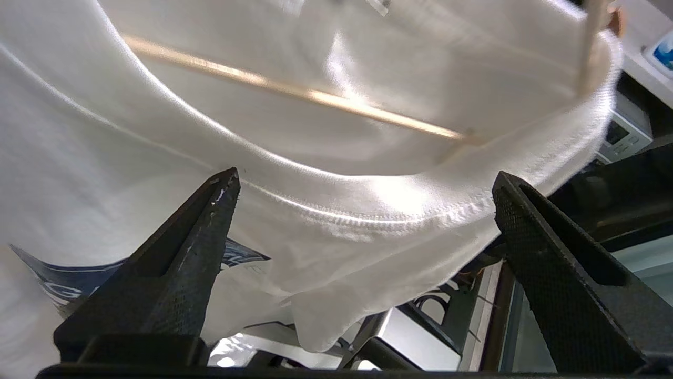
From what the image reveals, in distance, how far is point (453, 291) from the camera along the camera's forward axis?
561 mm
